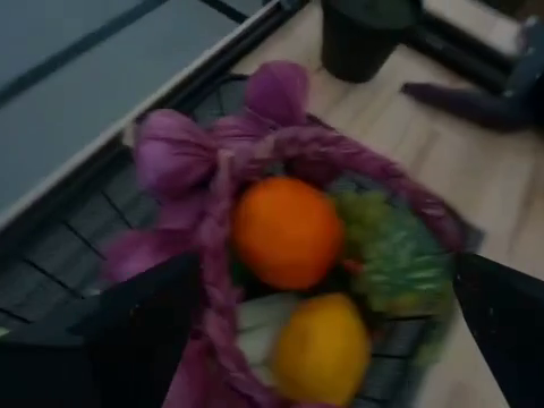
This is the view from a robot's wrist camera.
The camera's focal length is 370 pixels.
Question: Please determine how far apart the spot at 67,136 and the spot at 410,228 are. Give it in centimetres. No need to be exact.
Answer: 139 cm

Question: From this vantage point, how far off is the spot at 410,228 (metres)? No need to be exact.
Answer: 0.21 m

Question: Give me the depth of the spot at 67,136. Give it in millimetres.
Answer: 1324 mm

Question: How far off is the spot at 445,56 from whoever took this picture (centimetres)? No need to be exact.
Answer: 50 cm

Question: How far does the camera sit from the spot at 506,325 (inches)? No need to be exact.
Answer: 3 in

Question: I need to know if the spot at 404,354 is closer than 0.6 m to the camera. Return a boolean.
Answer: true

